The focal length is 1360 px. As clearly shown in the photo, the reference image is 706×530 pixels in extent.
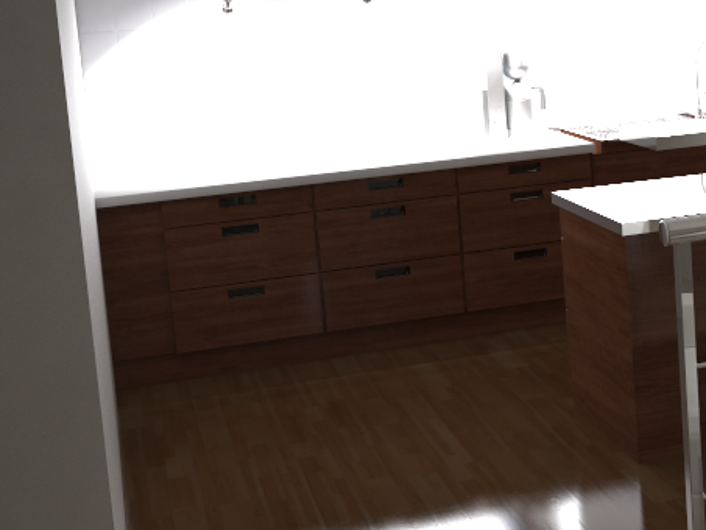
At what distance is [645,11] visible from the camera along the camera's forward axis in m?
6.48

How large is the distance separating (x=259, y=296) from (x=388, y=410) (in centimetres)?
90

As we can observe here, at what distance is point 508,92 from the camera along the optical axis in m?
6.24

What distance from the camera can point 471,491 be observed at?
14.1 feet

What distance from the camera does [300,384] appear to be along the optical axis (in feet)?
18.3

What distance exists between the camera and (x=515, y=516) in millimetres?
4070

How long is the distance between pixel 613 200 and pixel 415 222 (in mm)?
1402

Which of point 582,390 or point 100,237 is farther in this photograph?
point 100,237

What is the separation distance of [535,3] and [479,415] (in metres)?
2.30

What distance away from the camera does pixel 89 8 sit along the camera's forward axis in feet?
19.8

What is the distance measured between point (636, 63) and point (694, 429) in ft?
12.7

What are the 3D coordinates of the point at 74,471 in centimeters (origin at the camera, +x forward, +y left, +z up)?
(270, 52, -38)

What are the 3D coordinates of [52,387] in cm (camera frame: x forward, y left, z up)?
(266, 55, -22)

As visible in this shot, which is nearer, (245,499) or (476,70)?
(245,499)

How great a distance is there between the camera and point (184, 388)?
568 centimetres

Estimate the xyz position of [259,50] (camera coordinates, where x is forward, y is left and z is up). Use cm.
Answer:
(618, 42, 97)

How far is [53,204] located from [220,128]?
3.66 meters

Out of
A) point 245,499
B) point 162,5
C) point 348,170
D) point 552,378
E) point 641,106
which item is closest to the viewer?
point 245,499

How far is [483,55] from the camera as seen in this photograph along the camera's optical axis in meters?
6.15

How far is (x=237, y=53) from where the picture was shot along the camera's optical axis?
243 inches

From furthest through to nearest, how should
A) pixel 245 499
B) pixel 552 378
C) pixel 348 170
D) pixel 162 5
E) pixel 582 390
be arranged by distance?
1. pixel 162 5
2. pixel 348 170
3. pixel 552 378
4. pixel 582 390
5. pixel 245 499

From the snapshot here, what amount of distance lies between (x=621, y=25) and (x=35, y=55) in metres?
4.43

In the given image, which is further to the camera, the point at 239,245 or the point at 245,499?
the point at 239,245
